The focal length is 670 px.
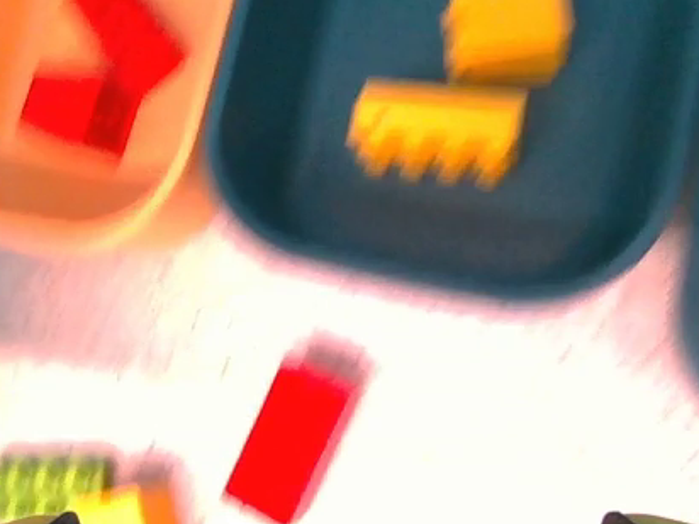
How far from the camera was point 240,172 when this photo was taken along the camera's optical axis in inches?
10.33

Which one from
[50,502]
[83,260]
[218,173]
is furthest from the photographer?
[83,260]

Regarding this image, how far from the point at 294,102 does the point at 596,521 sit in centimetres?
21.5

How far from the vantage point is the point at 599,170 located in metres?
0.275

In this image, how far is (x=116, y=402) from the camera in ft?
1.015

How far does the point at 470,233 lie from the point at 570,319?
5.4 cm

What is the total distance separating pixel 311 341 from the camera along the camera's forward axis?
0.962ft

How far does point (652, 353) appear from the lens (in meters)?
0.260

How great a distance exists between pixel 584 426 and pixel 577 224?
0.081m

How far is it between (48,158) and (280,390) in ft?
0.593

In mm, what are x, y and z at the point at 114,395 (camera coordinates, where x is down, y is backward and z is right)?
(64, -310, -112)

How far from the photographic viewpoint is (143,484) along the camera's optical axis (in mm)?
298

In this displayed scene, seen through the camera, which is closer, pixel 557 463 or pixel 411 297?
pixel 557 463

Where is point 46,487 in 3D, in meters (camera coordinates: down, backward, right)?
(0.105, -0.298, -0.141)

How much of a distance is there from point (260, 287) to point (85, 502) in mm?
125

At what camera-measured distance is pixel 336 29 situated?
31.5 centimetres

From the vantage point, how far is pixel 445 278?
0.219 metres

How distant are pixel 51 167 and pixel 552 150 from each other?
0.801 feet

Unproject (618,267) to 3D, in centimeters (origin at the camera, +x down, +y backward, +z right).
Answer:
(0.2, -20.7, 8.3)

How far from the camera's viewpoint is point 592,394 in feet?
0.860

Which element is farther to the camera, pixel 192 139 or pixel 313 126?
pixel 313 126

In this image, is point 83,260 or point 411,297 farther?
point 83,260

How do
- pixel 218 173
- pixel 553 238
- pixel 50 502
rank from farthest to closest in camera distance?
pixel 50 502
pixel 553 238
pixel 218 173
